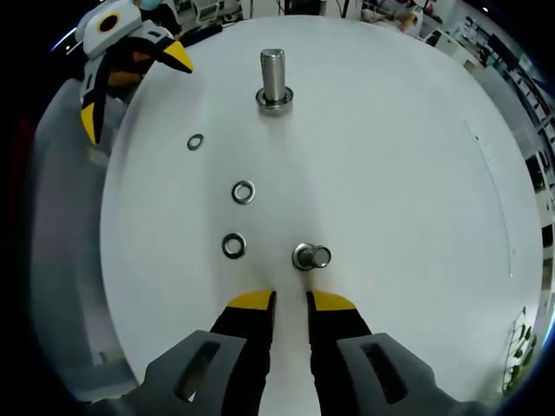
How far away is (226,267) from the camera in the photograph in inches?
5.03

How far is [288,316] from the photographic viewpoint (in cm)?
11.8

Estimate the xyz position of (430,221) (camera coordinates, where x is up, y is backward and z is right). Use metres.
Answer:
(-0.009, -0.133, 0.138)

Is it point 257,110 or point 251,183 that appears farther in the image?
point 257,110

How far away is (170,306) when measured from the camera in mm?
119

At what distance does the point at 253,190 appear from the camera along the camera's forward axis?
0.142m

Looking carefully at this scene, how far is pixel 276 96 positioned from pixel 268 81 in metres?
0.017

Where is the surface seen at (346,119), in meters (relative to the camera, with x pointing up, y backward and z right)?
(0.094, -0.161, 0.063)

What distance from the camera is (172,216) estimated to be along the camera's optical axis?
0.454 ft

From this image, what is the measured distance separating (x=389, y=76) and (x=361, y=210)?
0.775 feet

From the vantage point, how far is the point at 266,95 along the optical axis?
145mm

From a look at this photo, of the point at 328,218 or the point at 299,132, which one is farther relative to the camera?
the point at 299,132

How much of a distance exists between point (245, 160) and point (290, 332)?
14.1 centimetres

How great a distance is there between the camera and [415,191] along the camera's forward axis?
14.1 centimetres

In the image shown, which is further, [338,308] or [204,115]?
[204,115]

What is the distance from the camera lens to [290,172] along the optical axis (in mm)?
146

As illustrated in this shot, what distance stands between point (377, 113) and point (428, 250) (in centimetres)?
15.3
